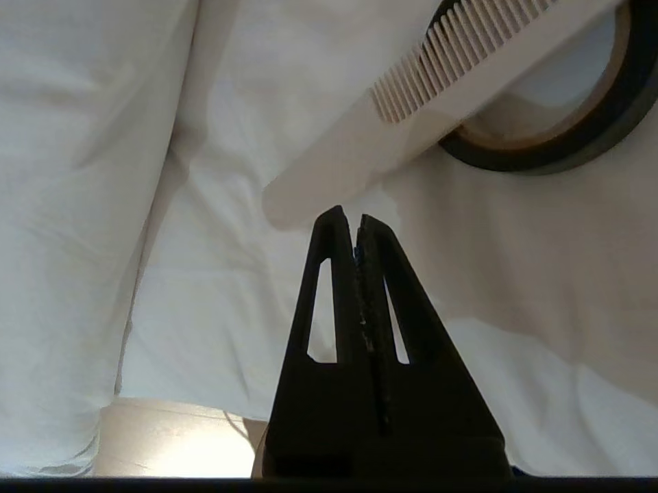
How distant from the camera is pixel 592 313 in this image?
123 millimetres

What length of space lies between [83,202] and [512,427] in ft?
0.608

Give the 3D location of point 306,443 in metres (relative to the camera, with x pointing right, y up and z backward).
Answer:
(-0.004, -0.030, -0.067)

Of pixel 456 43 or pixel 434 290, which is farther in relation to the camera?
pixel 434 290

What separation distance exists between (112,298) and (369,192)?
0.496 ft

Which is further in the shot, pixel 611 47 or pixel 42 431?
pixel 42 431

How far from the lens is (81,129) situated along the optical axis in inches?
6.43

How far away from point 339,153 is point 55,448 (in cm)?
33.1

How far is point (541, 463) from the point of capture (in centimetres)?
15.2

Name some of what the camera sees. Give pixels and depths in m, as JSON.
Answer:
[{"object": "white comb", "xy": [431, 103], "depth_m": 0.119}]

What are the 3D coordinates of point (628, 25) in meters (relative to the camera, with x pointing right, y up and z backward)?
(0.063, 0.047, -0.094)

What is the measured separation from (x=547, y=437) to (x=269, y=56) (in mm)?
172

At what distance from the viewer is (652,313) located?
4.54 inches

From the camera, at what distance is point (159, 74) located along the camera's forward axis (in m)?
0.164

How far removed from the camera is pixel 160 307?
24.3cm

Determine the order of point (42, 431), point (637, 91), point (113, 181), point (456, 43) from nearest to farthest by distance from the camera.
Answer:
1. point (637, 91)
2. point (456, 43)
3. point (113, 181)
4. point (42, 431)

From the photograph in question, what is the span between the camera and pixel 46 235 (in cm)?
19.2

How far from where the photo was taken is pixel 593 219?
116 mm
